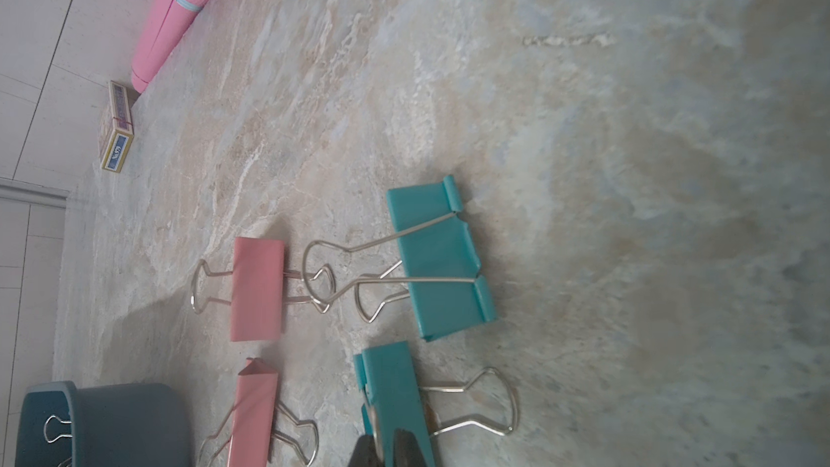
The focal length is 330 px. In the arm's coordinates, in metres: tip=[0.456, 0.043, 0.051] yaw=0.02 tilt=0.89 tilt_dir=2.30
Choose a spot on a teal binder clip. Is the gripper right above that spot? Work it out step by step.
Teal binder clip: at (397, 395)
Going straight down, the gripper lands at: (444, 420)
Error right in the picture ≈ -0.011 m
Error up in the picture ≈ 0.008 m
Picture right, in the arm's axes = (cos(yaw), sin(yaw)) = (cos(0.02), sin(0.02)) = (1.000, 0.020)
Picture up, in the arm's axes = (-sin(yaw), cos(yaw)) = (-0.020, 1.000)
Move = error right × picture right + error up × picture up = -0.011 × (1.000, 0.020) + 0.008 × (-0.020, 1.000) = (-0.011, 0.008) m
Target = tip + move = (0.456, 0.043) + (-0.011, 0.008) = (0.445, 0.051) m
Distance to move = √((-0.011)² + 0.008²) = 0.014 m
Lined up (within 0.02 m)? 0.014 < 0.02, so yes
